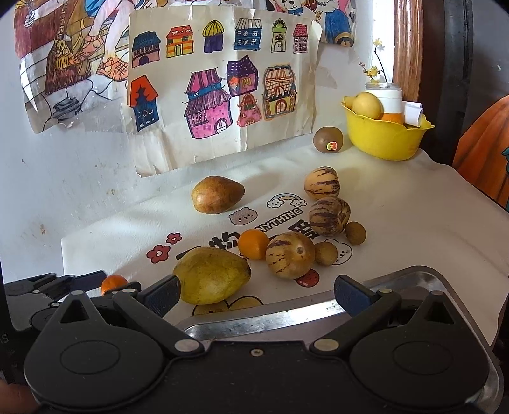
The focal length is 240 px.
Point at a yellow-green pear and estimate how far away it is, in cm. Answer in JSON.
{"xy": [212, 275], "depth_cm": 19.9}
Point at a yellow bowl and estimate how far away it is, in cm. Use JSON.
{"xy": [382, 137], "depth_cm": 39.5}
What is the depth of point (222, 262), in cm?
20.8
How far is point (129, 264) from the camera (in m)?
0.266
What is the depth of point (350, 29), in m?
0.385
